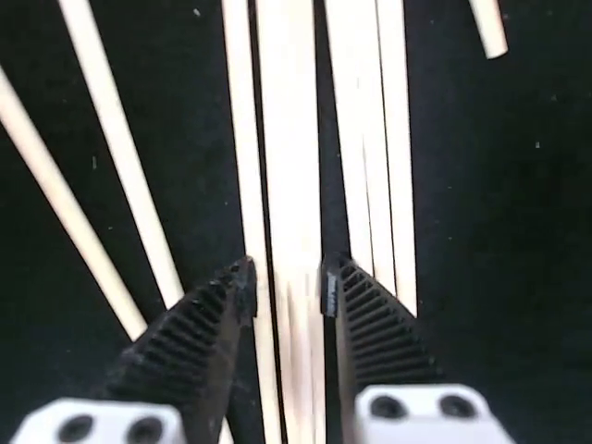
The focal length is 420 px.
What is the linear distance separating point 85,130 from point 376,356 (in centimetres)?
8.9

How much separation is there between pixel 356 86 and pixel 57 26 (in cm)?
7.2

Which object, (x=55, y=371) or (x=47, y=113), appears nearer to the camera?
(x=47, y=113)

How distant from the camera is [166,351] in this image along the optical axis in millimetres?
92

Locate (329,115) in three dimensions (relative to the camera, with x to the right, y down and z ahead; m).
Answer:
(0.010, -0.026, 0.108)

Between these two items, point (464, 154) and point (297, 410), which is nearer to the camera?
point (464, 154)

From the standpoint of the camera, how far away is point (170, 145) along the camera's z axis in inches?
4.31

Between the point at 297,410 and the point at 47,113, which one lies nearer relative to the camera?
the point at 47,113

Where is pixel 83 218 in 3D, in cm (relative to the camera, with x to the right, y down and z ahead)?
(-5.7, 0.1, 11.6)

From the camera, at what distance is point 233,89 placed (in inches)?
4.11

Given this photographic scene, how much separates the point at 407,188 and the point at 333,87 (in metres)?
0.034

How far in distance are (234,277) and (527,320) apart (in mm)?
94

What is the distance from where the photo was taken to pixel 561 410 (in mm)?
148

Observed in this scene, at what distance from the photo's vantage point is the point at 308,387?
0.136 metres

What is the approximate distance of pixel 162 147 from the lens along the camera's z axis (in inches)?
4.31

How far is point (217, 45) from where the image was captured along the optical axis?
0.101 metres

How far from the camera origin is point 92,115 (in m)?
0.106

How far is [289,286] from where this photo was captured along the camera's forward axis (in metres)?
0.123

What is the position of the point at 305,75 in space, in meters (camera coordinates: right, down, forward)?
(0.004, -0.035, 0.103)

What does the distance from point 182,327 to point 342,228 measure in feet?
0.166
